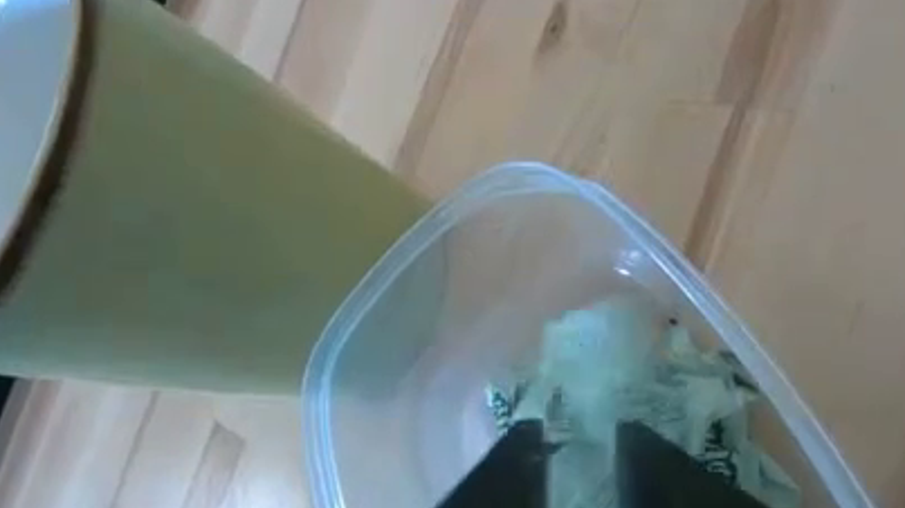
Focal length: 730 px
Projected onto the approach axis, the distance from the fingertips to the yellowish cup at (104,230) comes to 3.8 cm.
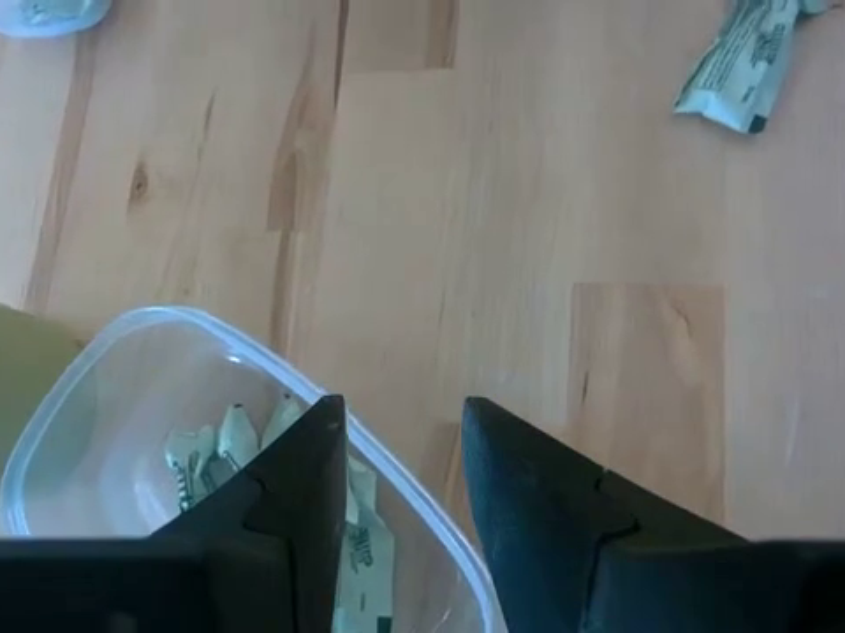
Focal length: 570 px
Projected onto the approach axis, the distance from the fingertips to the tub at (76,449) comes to 8.7 cm.
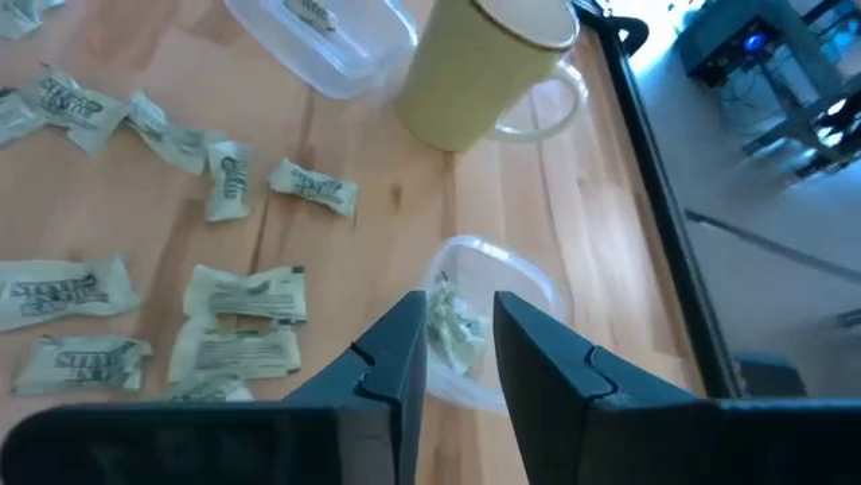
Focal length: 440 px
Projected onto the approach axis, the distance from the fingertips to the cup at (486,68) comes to 20.7 cm.
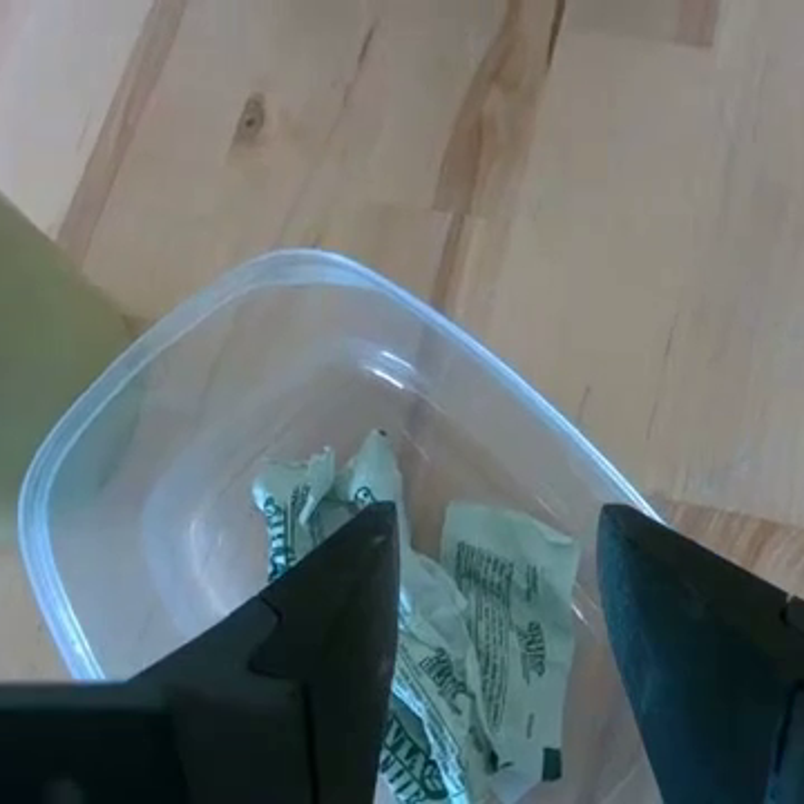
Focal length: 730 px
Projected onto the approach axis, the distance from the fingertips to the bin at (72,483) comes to 4.5 cm.
